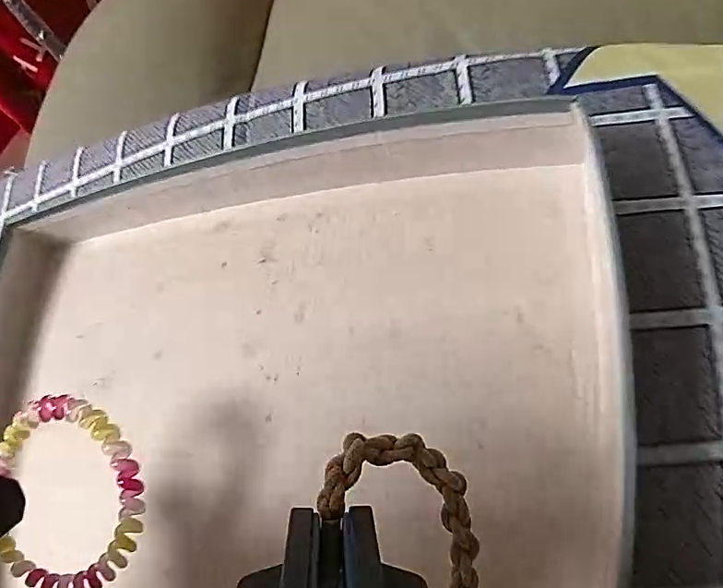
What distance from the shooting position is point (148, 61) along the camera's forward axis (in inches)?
18.12

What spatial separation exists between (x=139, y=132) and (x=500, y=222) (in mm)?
217

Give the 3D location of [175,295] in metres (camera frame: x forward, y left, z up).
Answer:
(0.238, 0.080, 0.001)

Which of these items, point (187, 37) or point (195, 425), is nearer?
point (195, 425)

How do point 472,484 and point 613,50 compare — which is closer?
point 472,484

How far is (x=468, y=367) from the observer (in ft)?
0.59

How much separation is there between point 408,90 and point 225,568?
8.21 inches

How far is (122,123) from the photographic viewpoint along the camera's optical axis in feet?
1.40

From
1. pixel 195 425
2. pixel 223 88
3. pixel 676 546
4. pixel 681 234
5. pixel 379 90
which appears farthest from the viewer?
pixel 223 88

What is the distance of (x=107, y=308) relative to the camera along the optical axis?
0.827ft

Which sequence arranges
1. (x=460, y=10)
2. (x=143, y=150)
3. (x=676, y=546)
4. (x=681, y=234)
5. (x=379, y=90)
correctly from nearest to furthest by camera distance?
(x=676, y=546) < (x=681, y=234) < (x=379, y=90) < (x=143, y=150) < (x=460, y=10)

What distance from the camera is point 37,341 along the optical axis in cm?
26.6

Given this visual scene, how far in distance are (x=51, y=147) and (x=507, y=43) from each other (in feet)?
1.27

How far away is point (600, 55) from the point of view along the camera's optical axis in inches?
8.48

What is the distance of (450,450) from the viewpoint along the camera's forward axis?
16.9cm

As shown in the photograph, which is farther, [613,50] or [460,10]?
[460,10]

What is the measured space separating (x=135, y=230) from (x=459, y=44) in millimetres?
254

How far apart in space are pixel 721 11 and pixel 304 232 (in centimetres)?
33.2

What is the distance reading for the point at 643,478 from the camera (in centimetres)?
14.8

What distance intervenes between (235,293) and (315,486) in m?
0.09

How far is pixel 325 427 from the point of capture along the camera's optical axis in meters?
0.19

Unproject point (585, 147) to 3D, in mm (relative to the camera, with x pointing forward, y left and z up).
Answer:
(170, -72, 49)

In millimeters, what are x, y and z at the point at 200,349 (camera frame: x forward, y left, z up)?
(220, 64, -21)
